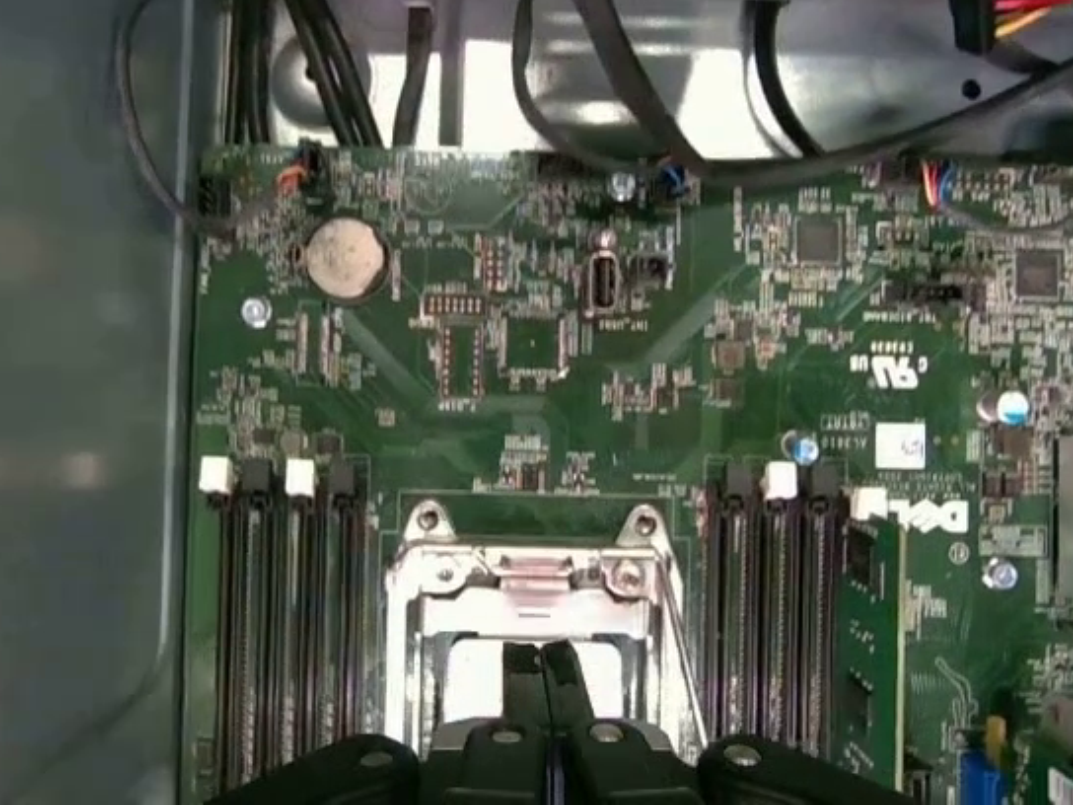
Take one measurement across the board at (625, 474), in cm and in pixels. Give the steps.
True size ≈ 21.8 cm
Edge pixels: (194, 474), (1056, 474)
Apparent size = 1056 - 194 = 862 px
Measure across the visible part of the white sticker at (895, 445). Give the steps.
True size ≈ 1.3 cm
Edge pixels: (876, 445), (926, 445)
Apparent size = 926 - 876 = 50 px
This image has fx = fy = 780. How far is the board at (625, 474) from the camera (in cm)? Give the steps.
Depth = focal length * true size / apparent size = 780 * 21.8 / 862 = 19.7 cm
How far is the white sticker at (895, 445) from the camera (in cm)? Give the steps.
Depth = focal length * true size / apparent size = 780 * 1.3 / 50 = 20.3 cm
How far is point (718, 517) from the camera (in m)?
0.20
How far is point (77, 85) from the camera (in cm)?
15.1
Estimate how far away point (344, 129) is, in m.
0.21
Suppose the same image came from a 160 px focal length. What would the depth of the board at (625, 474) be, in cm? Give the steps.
Depth = focal length * true size / apparent size = 160 * 21.8 / 862 = 4.0 cm
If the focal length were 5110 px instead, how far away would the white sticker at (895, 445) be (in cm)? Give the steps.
Depth = focal length * true size / apparent size = 5110 * 1.3 / 50 = 132.9 cm
